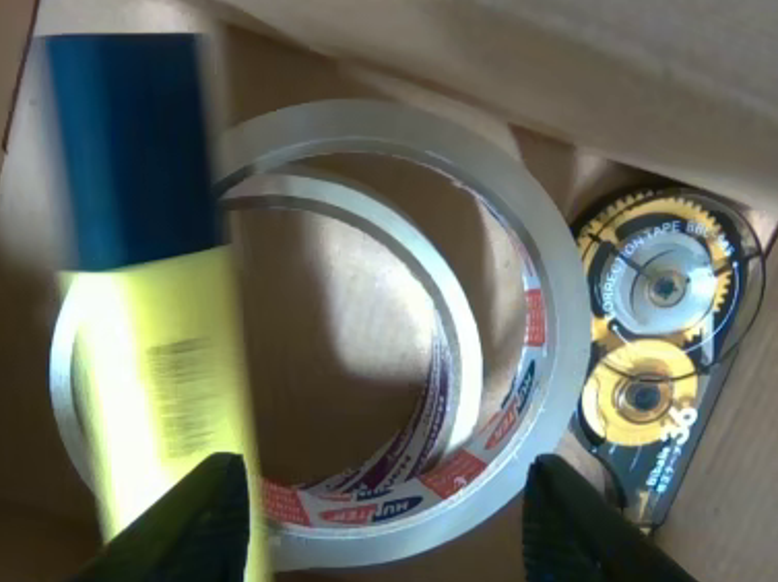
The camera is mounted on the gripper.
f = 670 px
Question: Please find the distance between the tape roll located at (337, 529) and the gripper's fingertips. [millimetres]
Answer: 46 mm

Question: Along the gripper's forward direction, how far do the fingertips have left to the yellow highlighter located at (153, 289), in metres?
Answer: 0.021 m

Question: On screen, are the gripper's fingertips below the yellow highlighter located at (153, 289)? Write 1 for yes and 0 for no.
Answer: 1

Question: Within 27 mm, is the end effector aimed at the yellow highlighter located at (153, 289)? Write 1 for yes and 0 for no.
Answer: 0

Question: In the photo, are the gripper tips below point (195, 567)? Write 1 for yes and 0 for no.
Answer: 0

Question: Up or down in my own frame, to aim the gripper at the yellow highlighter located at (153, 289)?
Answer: up

